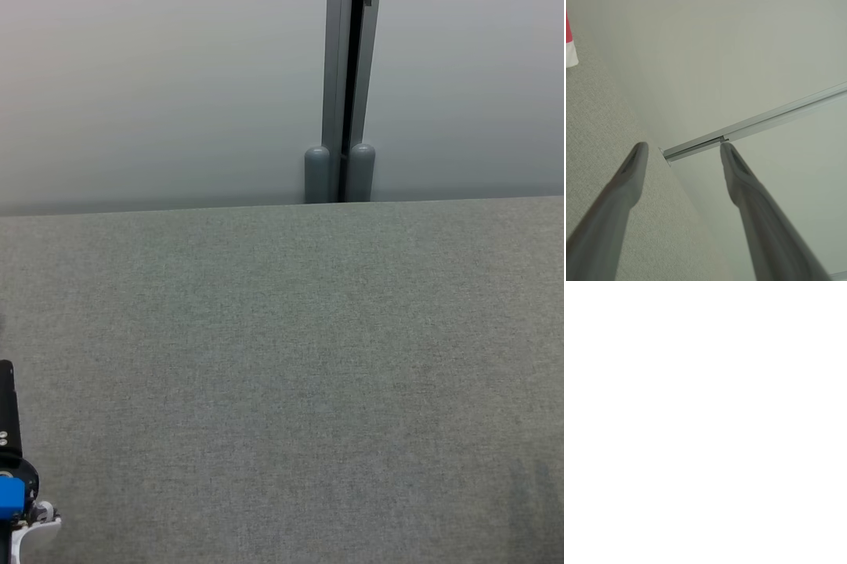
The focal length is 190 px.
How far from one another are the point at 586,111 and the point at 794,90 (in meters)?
0.638

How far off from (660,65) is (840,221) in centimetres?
107.3

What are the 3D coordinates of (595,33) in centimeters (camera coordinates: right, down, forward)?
(-35.5, -34.5, 56.8)

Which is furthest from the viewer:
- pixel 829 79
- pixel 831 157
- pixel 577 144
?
pixel 831 157

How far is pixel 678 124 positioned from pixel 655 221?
1.520 ft

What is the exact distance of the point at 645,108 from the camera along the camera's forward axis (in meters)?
0.691

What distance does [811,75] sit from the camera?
0.645 m

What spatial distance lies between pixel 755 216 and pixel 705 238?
18.51 inches

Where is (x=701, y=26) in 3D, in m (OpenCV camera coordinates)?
(-0.014, -0.349, 0.571)

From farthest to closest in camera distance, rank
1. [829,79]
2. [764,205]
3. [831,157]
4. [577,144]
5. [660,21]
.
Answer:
1. [831,157]
2. [829,79]
3. [660,21]
4. [577,144]
5. [764,205]

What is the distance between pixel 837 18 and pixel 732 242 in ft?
3.418

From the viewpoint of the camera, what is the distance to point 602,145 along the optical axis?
0.814 feet

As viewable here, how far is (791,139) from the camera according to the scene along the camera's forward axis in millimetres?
756

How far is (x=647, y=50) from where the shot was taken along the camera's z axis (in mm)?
599

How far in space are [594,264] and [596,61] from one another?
1.140 ft

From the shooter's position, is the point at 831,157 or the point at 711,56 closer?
the point at 711,56

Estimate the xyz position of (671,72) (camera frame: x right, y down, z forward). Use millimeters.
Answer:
(-119, -229, 633)

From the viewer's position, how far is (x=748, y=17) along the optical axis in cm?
56.3

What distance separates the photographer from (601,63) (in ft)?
1.056

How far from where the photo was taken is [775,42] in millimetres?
595

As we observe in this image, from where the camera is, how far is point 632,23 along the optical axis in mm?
561

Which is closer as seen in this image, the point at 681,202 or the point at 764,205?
the point at 764,205

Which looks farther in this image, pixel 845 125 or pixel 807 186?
pixel 807 186
